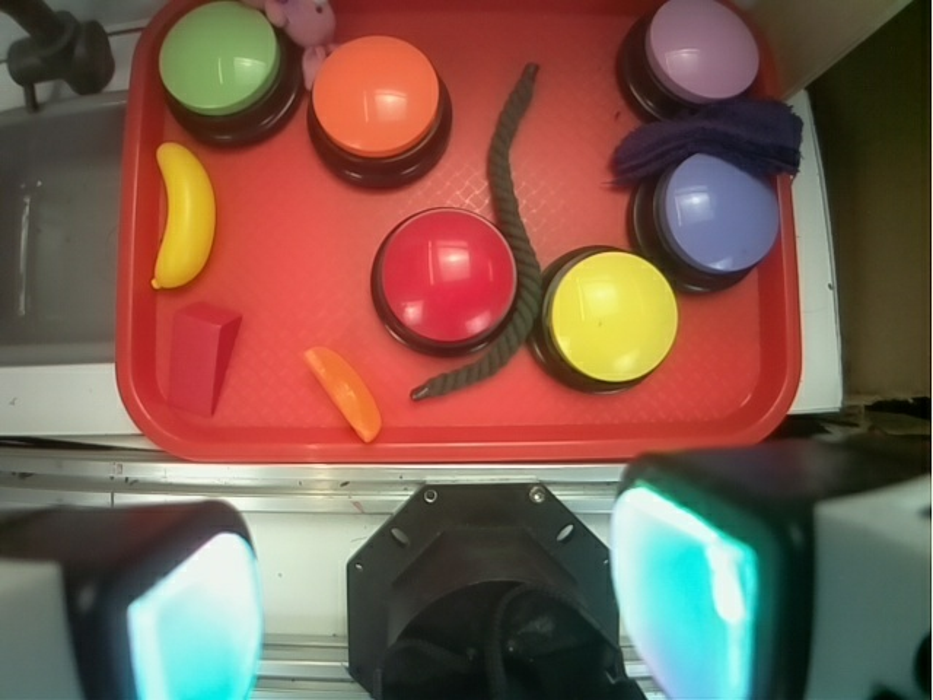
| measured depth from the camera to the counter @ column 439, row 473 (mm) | 283 |
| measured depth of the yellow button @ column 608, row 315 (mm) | 260 |
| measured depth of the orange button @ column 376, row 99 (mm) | 258 |
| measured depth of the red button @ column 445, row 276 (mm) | 254 |
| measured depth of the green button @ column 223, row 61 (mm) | 260 |
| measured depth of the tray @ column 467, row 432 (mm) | 286 |
